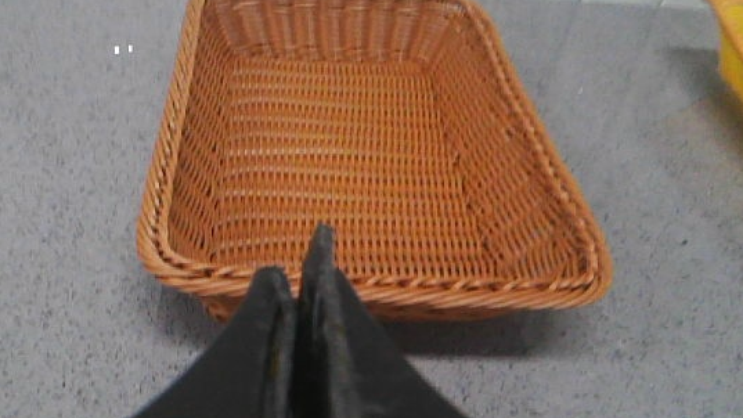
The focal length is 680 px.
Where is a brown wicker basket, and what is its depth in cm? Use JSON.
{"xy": [368, 111], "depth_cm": 53.2}
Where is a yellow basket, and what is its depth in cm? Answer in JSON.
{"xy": [728, 3], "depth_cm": 61.0}
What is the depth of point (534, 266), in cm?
38.8
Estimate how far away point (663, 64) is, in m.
0.67
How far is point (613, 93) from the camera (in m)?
0.61
